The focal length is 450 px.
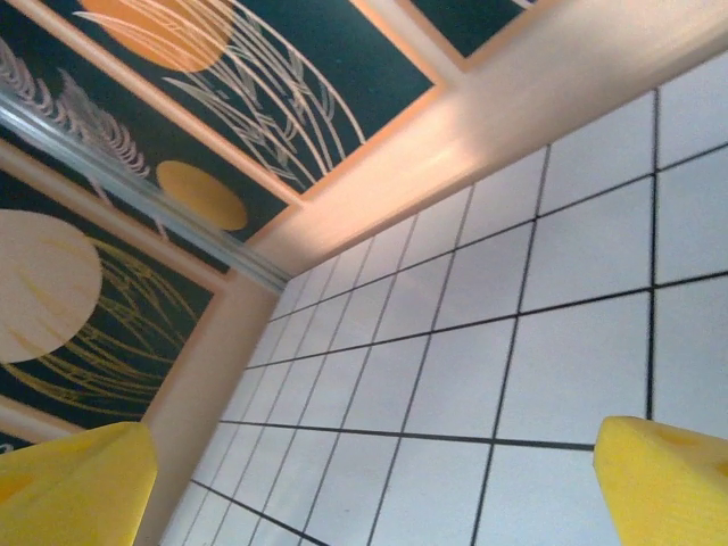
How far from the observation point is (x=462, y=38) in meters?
0.420

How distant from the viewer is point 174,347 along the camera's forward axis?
827 mm

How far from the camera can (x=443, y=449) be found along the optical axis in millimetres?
337

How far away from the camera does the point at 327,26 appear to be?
0.457 meters

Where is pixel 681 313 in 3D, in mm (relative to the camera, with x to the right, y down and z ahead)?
(179, 20, 251)

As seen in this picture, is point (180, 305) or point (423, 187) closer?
point (423, 187)

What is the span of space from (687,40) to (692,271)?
0.222m

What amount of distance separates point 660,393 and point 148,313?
31.52 inches

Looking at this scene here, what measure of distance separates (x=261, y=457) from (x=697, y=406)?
0.493 meters

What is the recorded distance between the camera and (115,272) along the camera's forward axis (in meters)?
0.803

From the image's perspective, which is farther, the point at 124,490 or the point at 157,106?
the point at 157,106

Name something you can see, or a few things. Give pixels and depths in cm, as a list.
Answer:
- wooden ledge (546, 114): 45.1 cm

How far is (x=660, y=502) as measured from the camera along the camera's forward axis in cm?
7.4

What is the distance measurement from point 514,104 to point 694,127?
177 mm

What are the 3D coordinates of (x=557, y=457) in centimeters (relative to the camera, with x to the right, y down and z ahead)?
(11.4, 10.6, 26.2)

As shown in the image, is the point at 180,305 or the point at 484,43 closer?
the point at 484,43

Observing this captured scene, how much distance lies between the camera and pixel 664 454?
0.238 feet

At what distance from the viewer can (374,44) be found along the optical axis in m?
0.455
